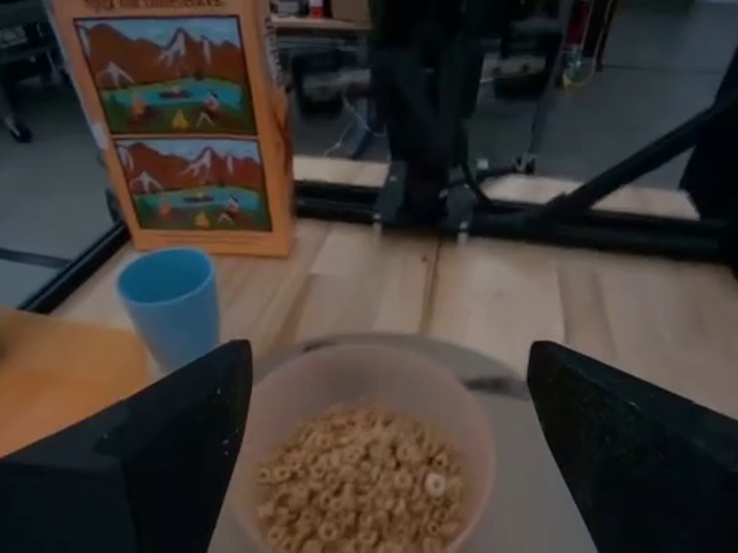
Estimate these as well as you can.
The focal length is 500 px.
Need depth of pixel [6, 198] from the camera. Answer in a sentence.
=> Looking through the camera, pixel [6, 198] is about 2390mm away.
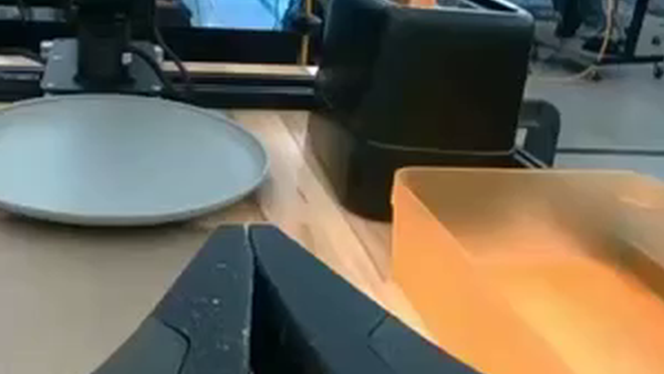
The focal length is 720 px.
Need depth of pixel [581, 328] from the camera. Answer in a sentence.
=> Looking through the camera, pixel [581, 328] is about 473mm away.
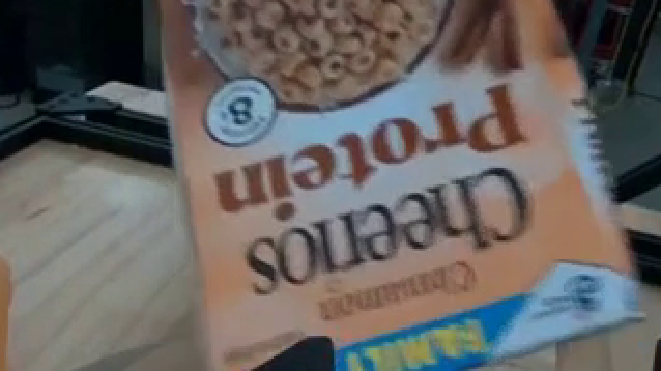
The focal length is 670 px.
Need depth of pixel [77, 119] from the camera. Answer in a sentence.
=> Looking through the camera, pixel [77, 119] is about 753mm away.
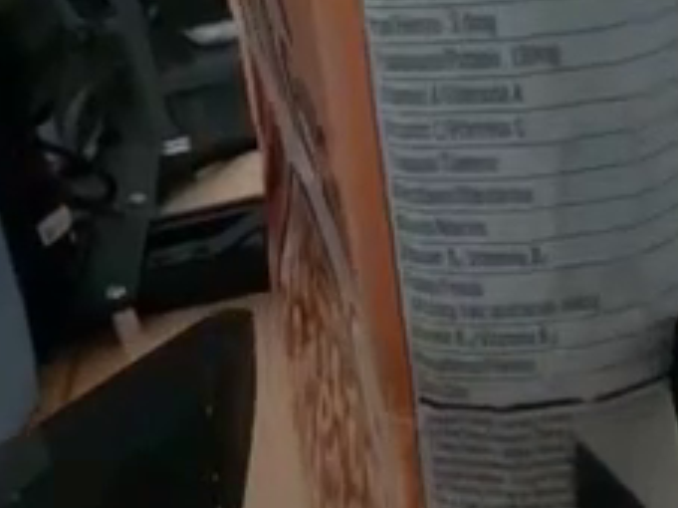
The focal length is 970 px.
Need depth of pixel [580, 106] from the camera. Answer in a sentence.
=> Looking through the camera, pixel [580, 106] is about 95mm away.
